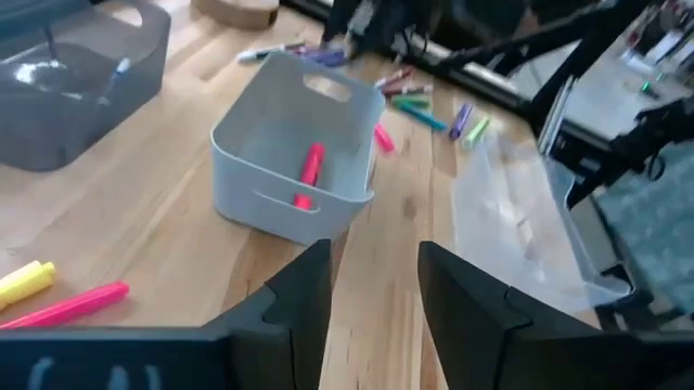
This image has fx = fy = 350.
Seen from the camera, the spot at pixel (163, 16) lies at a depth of 353 mm.
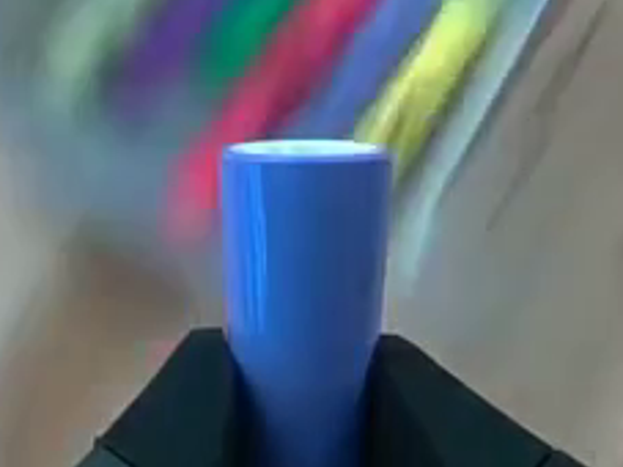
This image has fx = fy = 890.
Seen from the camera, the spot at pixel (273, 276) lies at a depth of 86 mm.
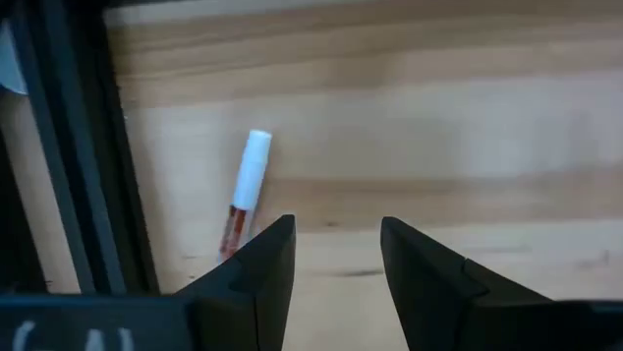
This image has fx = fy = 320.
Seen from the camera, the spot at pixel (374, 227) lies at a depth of 127 mm.
